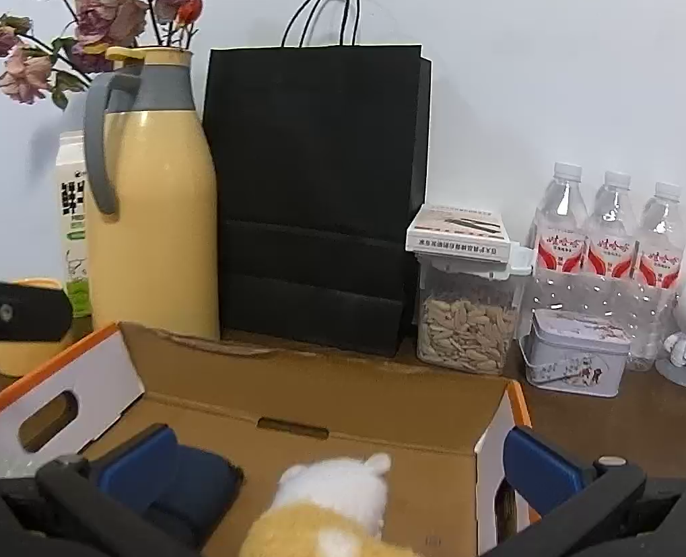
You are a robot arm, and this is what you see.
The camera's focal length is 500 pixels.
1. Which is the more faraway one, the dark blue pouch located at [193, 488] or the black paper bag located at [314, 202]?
The black paper bag, by depth.
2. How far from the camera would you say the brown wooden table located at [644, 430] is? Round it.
Around 40 cm.
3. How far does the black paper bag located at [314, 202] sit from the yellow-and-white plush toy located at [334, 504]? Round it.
They're about 36 cm apart.
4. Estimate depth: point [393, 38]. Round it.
I'd say 56 cm.
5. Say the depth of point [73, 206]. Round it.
I'd say 54 cm.
